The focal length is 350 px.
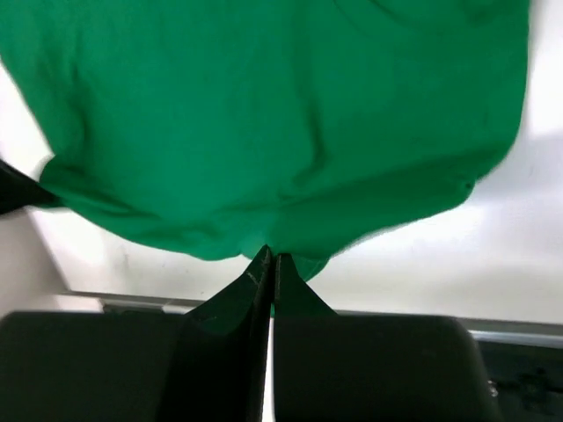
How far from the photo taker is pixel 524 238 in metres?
0.241

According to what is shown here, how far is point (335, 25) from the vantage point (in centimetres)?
21.4

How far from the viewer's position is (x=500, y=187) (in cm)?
23.5

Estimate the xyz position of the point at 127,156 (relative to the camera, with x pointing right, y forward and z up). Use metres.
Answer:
(-0.144, 0.306, 0.046)

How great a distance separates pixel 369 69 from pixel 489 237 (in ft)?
0.494

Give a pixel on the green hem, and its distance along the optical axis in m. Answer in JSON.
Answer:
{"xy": [281, 114], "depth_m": 0.242}

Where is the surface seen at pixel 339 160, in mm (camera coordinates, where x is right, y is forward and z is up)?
(34, 240, 33)

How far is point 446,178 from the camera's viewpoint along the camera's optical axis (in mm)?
222

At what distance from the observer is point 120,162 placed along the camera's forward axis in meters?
0.311

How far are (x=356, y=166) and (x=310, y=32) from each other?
92mm

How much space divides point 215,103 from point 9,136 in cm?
50.6

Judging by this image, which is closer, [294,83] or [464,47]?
[464,47]

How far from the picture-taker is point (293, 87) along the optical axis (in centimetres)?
23.3

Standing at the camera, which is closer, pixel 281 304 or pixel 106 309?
pixel 281 304

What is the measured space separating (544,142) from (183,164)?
0.847 ft

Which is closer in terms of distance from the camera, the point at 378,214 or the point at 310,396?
the point at 310,396

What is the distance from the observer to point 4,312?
0.670m

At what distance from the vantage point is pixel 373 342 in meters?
0.032
